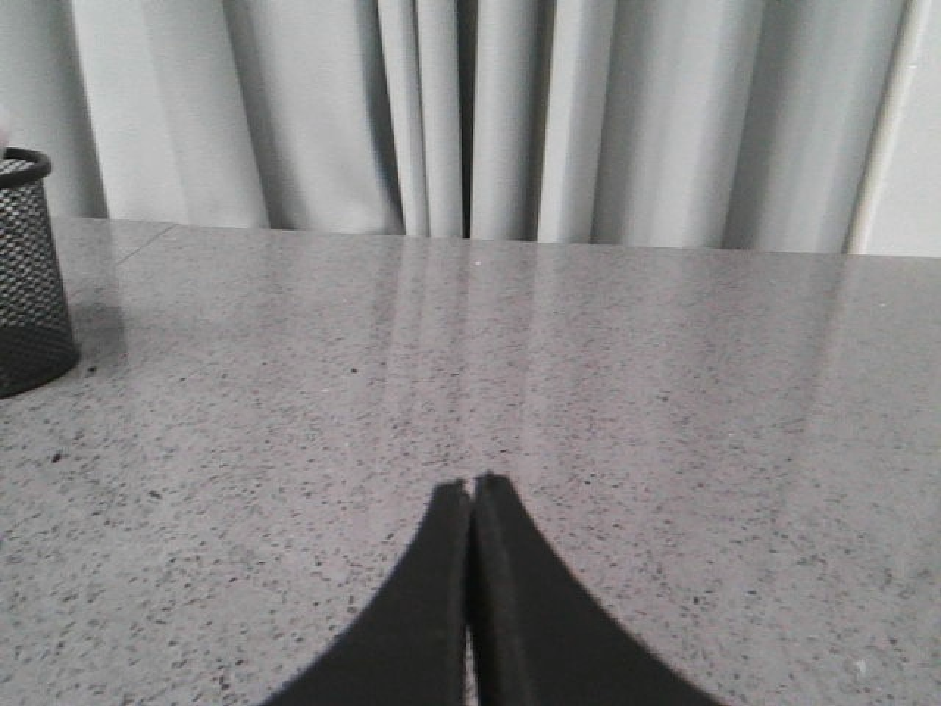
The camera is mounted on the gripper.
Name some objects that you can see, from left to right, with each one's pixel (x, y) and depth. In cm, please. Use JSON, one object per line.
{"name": "black mesh cup", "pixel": [37, 344], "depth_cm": 33.6}
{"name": "white curtain", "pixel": [637, 122], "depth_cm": 59.5}

